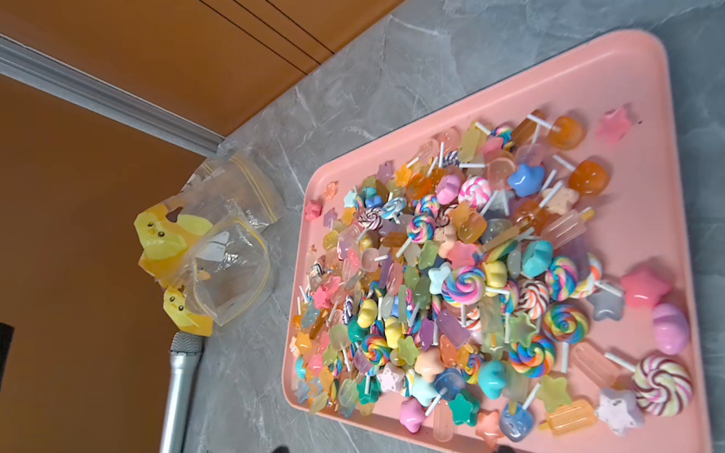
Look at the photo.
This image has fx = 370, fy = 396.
camera range to point (187, 111): 0.806 m
range to point (226, 242): 0.528 m
Distance (point (600, 64), point (226, 242)): 0.466 m
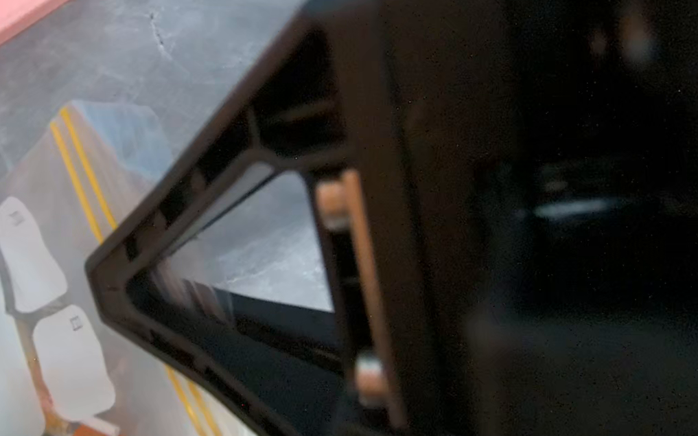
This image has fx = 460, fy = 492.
camera range to point (1, 142): 0.127 m
range to point (165, 361): 0.089 m
Distance (point (96, 86), point (180, 202)): 0.099 m
